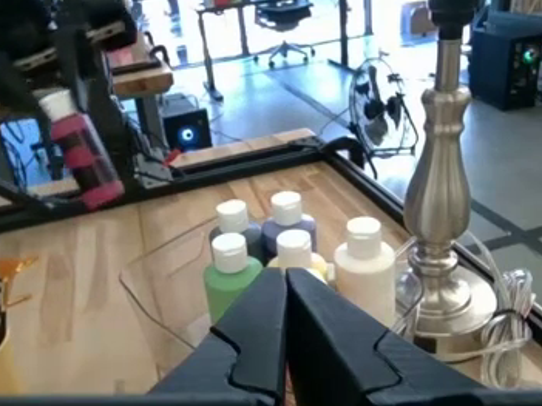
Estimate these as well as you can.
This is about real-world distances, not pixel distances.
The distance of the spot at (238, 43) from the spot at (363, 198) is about 160 in.
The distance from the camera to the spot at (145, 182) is 34 in.
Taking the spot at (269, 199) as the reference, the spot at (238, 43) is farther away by 147 in.
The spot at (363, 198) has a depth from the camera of 31 in.
